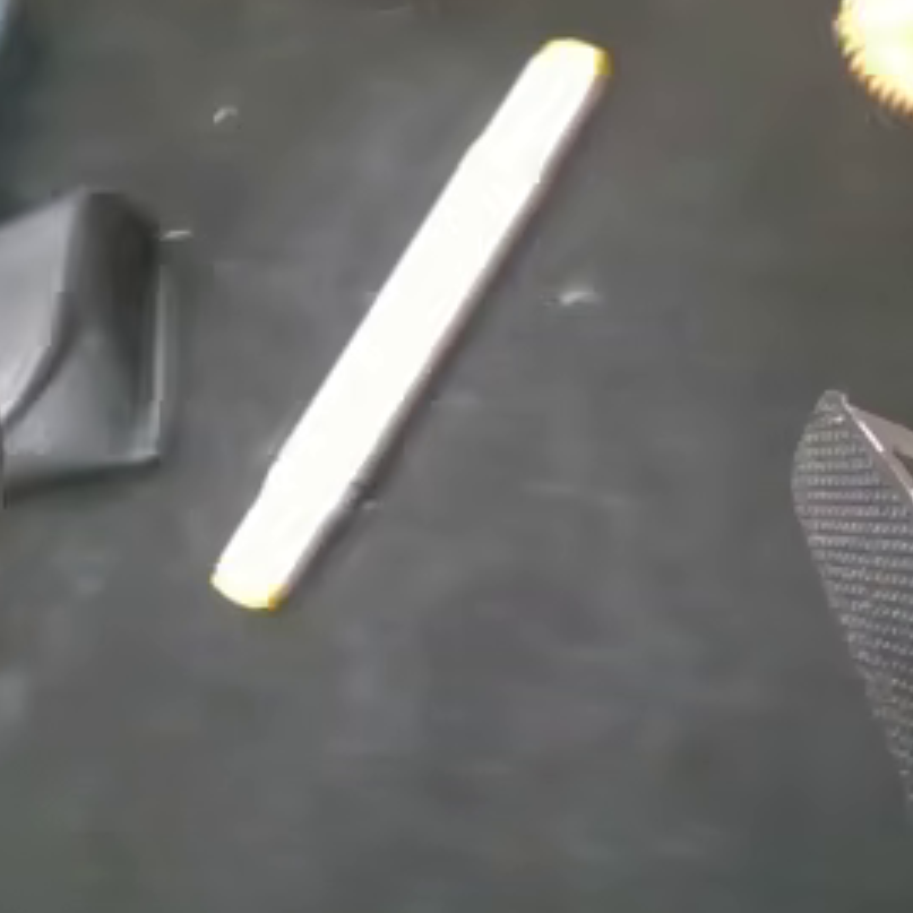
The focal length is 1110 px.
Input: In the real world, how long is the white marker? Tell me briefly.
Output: It measures roughly 15.7 centimeters.
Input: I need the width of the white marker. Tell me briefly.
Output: That'd be about 2.1 centimeters.
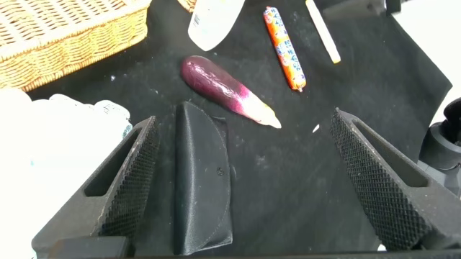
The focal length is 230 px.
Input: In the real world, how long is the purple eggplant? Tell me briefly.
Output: It measures roughly 17.6 centimeters.
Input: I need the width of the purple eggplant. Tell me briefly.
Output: That'd be about 4.0 centimeters.
